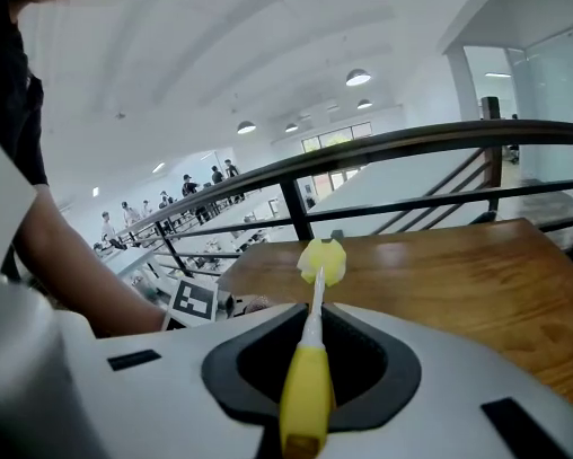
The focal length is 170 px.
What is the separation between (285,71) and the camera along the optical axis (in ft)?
11.995

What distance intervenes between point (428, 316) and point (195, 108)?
6.136m

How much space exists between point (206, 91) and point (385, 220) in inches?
209.50

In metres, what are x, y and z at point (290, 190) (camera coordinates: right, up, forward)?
(0.014, 0.156, 0.661)

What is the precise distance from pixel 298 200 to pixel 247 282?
0.362 meters

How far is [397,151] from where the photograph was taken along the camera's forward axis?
0.405 metres

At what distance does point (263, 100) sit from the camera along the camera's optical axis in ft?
16.104

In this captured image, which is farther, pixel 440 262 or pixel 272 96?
pixel 272 96

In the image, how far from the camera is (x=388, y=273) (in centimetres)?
35.3

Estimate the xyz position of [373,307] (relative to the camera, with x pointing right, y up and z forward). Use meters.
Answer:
(0.172, -0.161, 0.298)

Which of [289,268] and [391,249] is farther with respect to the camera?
[289,268]

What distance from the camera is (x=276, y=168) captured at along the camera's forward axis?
629mm

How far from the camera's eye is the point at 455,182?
1367 mm

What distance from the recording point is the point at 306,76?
399.2cm

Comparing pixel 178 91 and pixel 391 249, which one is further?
pixel 178 91

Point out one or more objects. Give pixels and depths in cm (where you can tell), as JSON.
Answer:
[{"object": "dark curved railing", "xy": [429, 148], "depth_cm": 35.3}, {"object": "brush", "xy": [307, 386]}]

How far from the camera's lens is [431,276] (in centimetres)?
28.7

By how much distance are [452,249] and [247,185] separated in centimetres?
75.8
